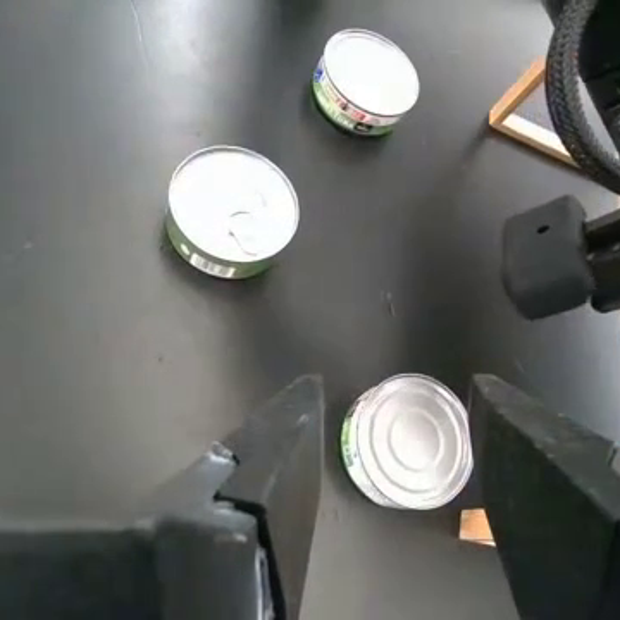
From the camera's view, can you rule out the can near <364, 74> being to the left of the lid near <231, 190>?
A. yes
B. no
A
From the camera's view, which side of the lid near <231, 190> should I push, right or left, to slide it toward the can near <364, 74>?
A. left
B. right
A
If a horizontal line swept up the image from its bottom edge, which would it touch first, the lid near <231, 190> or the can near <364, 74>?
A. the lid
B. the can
A
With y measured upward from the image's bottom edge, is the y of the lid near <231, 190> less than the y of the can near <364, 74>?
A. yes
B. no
A
